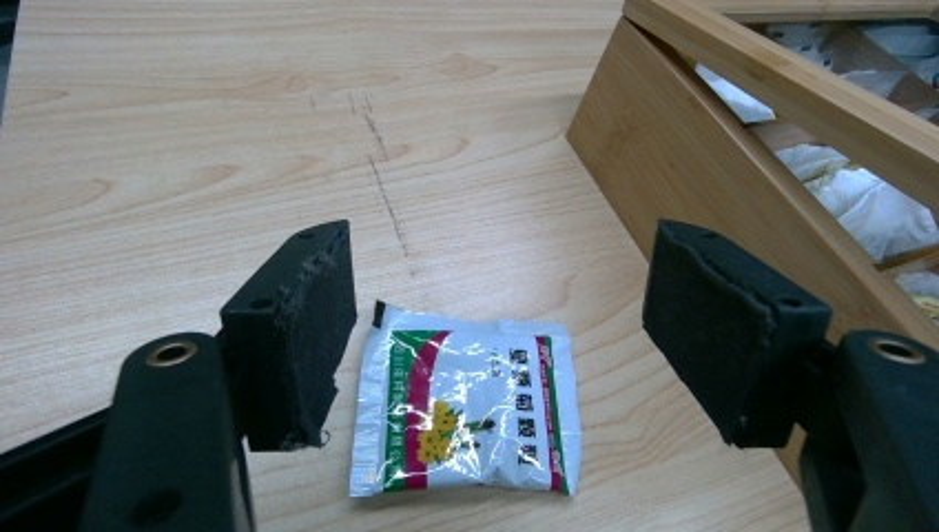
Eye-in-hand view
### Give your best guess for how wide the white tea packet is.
8cm.

